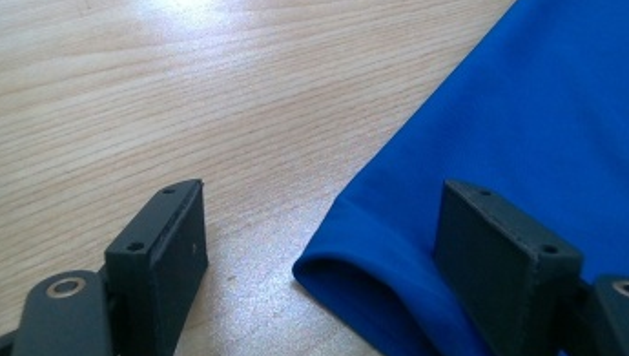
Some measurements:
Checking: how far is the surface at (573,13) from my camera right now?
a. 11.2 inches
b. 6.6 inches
b
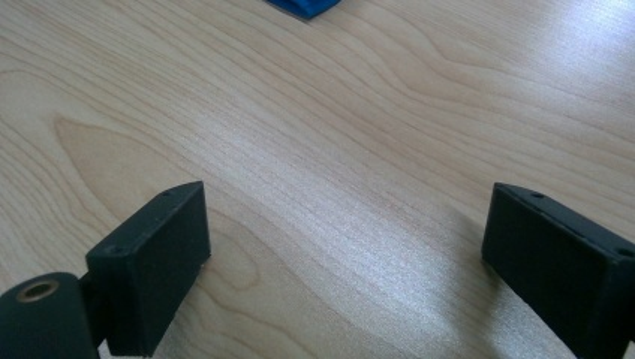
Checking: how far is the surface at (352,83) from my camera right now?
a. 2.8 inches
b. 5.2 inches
b
